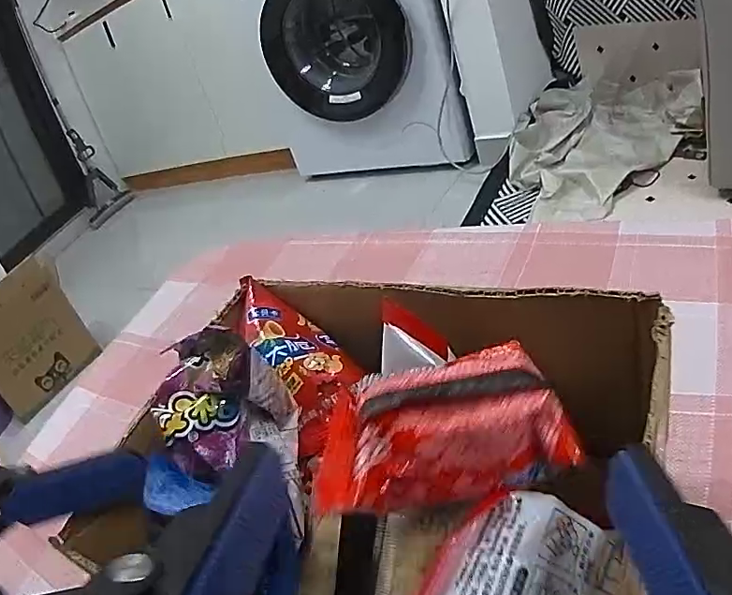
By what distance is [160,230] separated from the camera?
229.7 cm

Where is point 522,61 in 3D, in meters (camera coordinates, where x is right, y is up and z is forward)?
(0.489, 0.769, 1.704)

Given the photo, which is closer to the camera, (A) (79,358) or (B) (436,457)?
(B) (436,457)

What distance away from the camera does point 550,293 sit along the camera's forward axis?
0.212 meters

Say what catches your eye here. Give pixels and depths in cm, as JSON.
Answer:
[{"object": "white bag", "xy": [524, 589], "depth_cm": 12.6}, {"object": "red bag", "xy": [459, 439], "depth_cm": 15.6}, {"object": "cardboard box", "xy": [23, 336], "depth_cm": 140.3}]

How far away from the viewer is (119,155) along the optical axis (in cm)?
277.0

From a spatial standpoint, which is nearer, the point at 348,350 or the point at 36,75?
the point at 348,350

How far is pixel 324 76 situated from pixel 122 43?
3.697 ft

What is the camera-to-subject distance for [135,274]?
2.057 metres

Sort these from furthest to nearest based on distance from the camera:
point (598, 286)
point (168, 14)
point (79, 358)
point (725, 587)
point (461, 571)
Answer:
1. point (168, 14)
2. point (79, 358)
3. point (598, 286)
4. point (461, 571)
5. point (725, 587)

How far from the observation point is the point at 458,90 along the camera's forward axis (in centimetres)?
170.8

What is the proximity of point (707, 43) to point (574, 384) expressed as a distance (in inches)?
45.49

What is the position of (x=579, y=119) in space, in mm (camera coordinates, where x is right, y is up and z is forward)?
(668, 573, 1681)

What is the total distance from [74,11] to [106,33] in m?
0.434

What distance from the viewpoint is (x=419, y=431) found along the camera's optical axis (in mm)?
159

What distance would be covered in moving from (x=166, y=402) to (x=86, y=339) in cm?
152.6

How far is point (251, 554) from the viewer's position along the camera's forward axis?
0.292 ft

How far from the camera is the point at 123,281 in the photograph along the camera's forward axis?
6.689 feet
